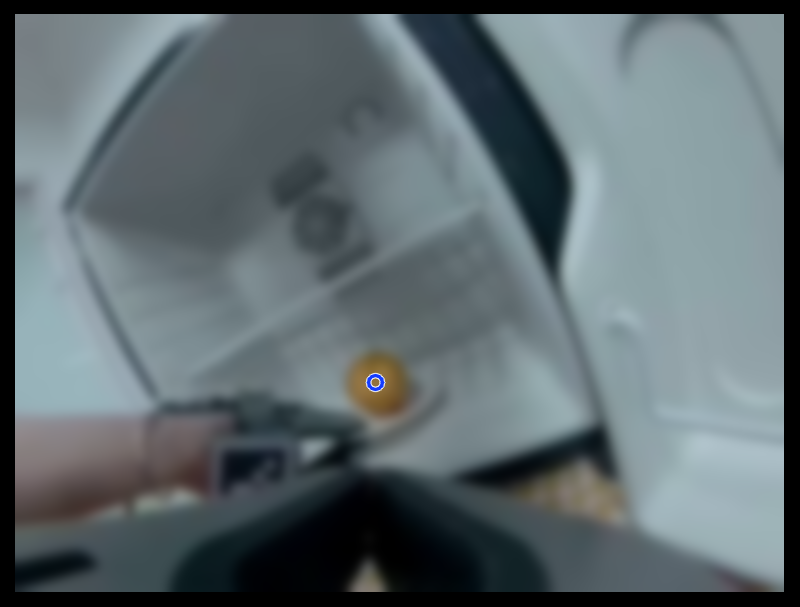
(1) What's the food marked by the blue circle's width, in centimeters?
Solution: about 7.1 centimetres
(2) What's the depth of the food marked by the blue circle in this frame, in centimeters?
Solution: about 34.8 centimetres
